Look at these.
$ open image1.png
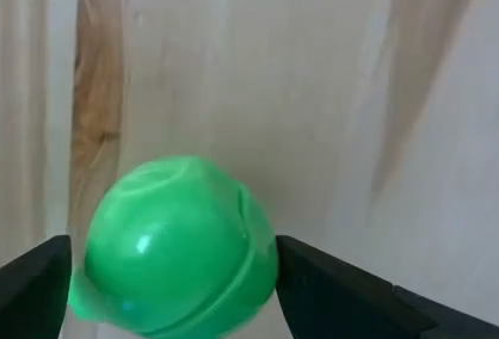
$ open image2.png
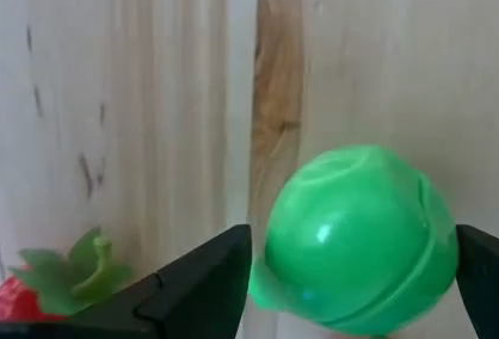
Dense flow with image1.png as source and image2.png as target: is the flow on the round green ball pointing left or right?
right
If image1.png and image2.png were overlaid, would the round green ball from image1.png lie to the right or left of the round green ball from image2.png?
left
